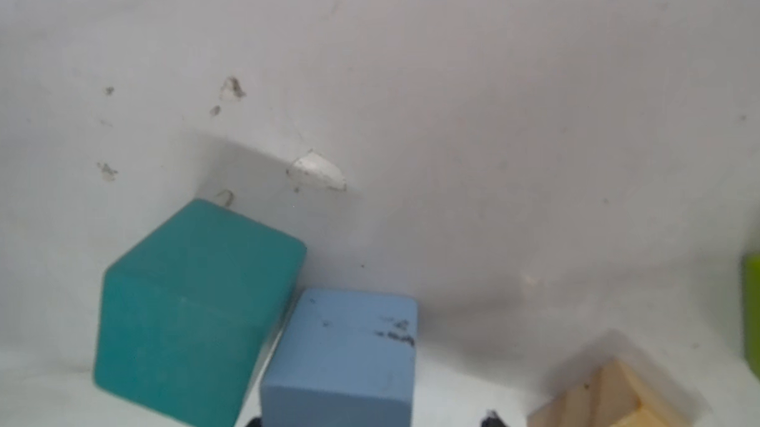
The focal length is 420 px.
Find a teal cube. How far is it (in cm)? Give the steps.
Location: (197, 293)
Endpoints: (104, 274), (269, 343)
Size in the image = sqrt((269 - 104)^2 + (343 - 274)^2) = 179 px
True size ≈ 3.1 cm
Distance = focal length * true size / size in the image = 420 * 3.1 / 179 = 7.3 cm
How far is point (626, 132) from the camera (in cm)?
8.3
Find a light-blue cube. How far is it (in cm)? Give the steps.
Location: (339, 376)
Endpoints: (260, 390), (411, 402)
Size in the image = sqrt((411 - 260)^2 + (402 - 390)^2) = 151 px
True size ≈ 2.8 cm
Distance = focal length * true size / size in the image = 420 * 2.8 / 151 = 7.8 cm
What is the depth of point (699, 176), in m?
0.084
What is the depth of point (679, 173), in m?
0.084
